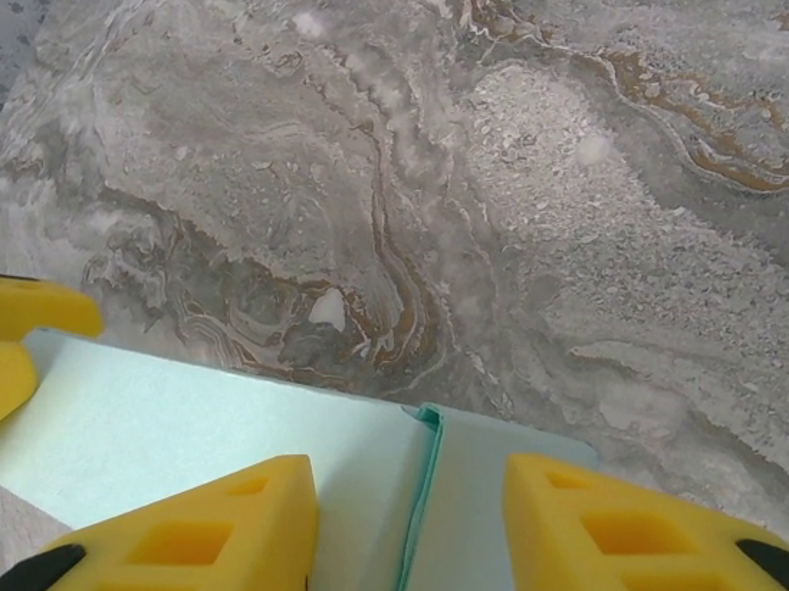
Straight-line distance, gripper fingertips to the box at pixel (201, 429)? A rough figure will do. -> 52 mm
